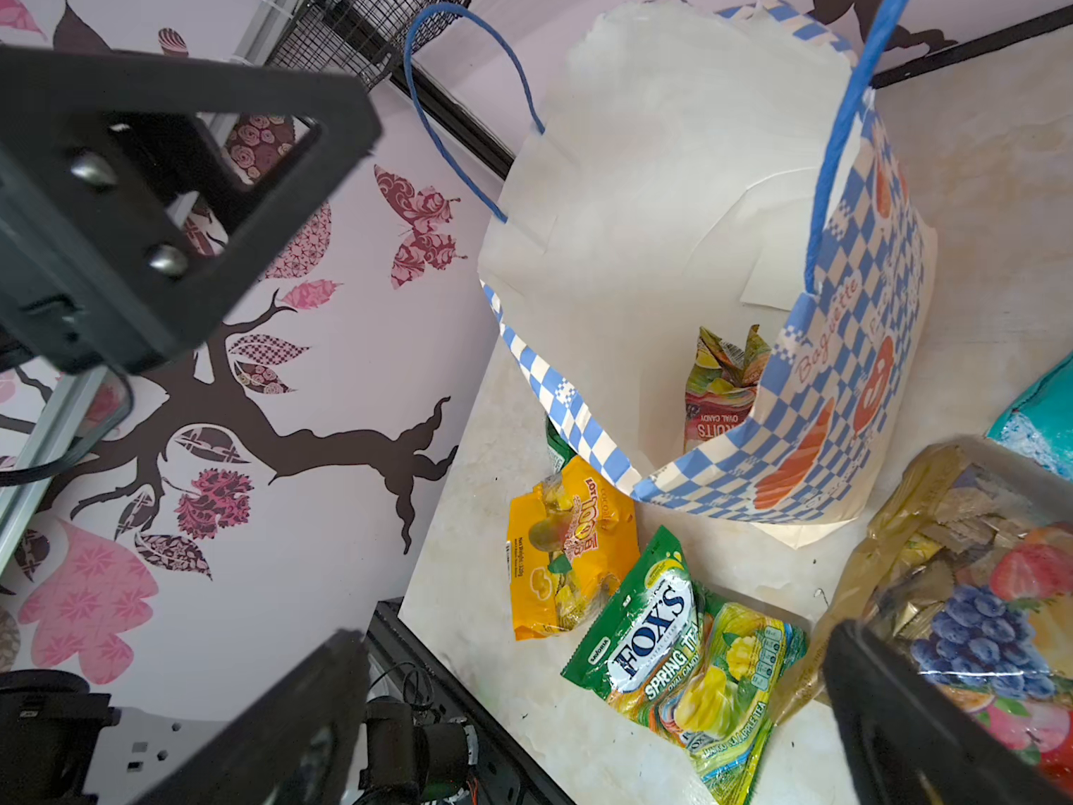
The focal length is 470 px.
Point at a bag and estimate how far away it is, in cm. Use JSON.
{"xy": [649, 236], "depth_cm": 46.1}
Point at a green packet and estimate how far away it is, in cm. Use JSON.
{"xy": [682, 657], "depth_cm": 38.5}
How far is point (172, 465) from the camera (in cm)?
57.4
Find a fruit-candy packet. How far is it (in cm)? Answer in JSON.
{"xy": [569, 528], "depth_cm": 47.4}
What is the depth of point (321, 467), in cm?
68.9
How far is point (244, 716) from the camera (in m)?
0.071
